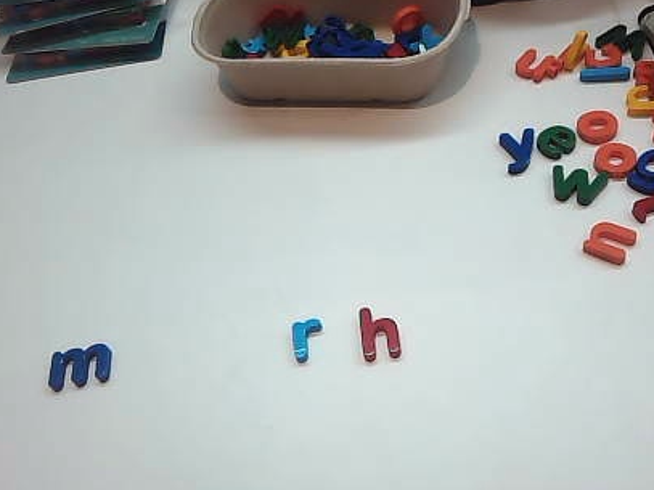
<question>I want to know how far the spot at pixel x=298, y=208 is from the camera.</question>
<answer>~46.8 centimeters</answer>
<question>If I'm looking through this camera, how far away is the spot at pixel x=548, y=468?</question>
<answer>~33.6 centimeters</answer>
<question>How much farther into the scene does the spot at pixel x=214, y=53 lie than the spot at pixel x=256, y=245?</question>
<answer>~7.6 centimeters</answer>
